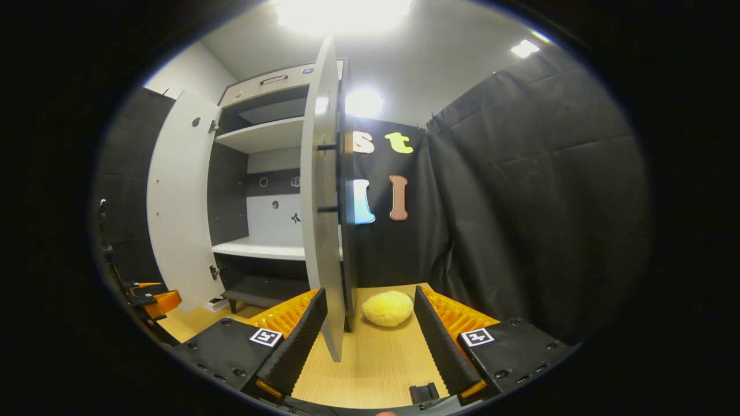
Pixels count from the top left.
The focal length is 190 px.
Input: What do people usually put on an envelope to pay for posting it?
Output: A postage stamp
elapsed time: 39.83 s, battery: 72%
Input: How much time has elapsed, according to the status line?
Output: 39.83 s
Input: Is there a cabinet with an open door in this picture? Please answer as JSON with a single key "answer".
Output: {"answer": "yes"}
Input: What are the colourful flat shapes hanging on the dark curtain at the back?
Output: Letter-shaped cutouts
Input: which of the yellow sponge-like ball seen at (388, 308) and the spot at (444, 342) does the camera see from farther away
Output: The yellow sponge-like ball seen at (388, 308) sits farther back.
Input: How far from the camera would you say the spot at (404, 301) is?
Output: About 58.7cm.
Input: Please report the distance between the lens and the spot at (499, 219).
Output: Around 77.2cm.
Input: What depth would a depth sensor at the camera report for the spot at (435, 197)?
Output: I'd estimate 121.0cm.
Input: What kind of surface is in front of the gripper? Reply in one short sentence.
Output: It is a light wood-coloured surface.
